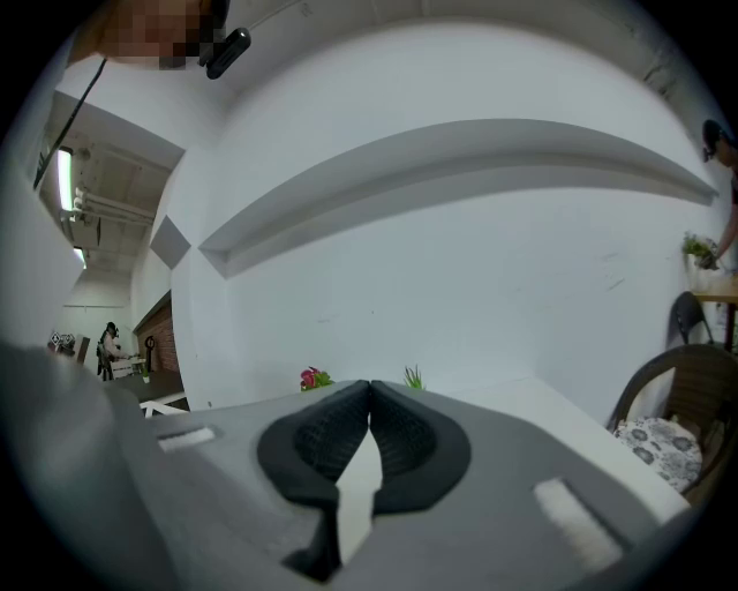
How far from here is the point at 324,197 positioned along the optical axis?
1.942ft

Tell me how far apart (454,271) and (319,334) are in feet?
1.57

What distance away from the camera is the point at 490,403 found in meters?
0.35

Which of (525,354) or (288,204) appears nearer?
(525,354)

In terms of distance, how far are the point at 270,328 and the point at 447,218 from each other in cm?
76.8

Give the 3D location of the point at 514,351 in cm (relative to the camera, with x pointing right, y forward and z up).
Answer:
(41.7, 40.8, -16.6)

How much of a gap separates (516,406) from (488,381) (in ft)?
0.42

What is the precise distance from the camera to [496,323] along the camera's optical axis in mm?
429

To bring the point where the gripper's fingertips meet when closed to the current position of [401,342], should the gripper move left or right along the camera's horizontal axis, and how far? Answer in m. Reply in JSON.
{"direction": "right", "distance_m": 0.099}

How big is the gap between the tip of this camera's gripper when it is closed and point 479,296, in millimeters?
465

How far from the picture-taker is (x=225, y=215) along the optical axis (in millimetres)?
553

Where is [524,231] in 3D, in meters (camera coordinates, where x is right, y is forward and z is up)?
(0.462, 0.409, 0.190)

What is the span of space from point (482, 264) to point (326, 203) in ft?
1.86

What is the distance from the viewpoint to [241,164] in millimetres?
555

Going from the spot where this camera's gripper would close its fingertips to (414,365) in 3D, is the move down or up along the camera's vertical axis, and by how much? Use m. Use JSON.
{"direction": "down", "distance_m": 0.159}

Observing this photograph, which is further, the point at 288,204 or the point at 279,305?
the point at 279,305

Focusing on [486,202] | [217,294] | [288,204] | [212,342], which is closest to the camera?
[486,202]

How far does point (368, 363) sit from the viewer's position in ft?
1.74

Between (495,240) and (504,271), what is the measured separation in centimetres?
9.5

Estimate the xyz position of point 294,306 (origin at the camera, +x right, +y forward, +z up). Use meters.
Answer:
(-0.287, 0.621, -0.046)

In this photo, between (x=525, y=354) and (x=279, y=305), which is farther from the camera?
(x=279, y=305)

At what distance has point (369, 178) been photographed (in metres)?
0.53

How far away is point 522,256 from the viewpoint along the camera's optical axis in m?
0.41

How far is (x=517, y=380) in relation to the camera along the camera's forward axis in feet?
1.30

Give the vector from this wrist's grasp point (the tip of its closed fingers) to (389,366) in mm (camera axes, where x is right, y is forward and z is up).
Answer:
(63, 405, -169)

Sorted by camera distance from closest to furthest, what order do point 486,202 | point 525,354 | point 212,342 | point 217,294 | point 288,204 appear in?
point 525,354, point 486,202, point 288,204, point 212,342, point 217,294

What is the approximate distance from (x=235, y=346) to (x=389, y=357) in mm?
772
